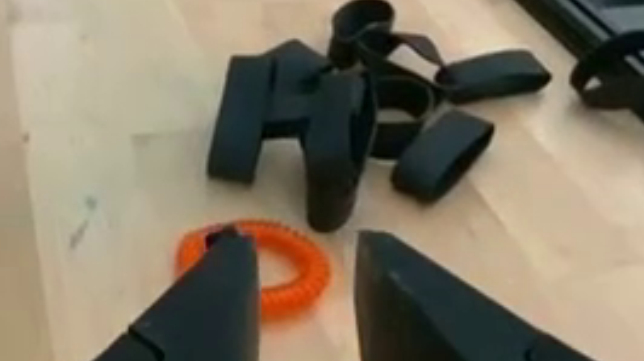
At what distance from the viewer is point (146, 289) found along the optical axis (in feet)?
0.92

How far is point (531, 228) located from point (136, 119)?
17.7 centimetres

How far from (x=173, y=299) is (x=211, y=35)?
34.3 centimetres

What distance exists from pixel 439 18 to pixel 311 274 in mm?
223

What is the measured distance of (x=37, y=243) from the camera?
0.936 ft

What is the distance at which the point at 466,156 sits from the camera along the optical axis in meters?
0.35

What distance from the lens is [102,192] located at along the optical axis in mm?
310

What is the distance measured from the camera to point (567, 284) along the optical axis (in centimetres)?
31.9

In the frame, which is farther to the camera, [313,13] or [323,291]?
[313,13]

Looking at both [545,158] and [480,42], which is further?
[480,42]

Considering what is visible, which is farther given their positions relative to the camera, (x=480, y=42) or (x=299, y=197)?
(x=480, y=42)

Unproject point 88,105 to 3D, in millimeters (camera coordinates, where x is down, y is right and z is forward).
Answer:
(-35, -109, 350)

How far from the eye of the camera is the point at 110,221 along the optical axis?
0.985 feet

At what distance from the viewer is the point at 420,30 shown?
0.45 m

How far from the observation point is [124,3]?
41.9cm

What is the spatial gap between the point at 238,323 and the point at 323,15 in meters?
0.38

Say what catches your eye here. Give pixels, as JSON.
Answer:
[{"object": "springy orange coil ring", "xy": [260, 265]}]

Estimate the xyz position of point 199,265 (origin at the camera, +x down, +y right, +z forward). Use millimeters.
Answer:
(10, -15, 92)
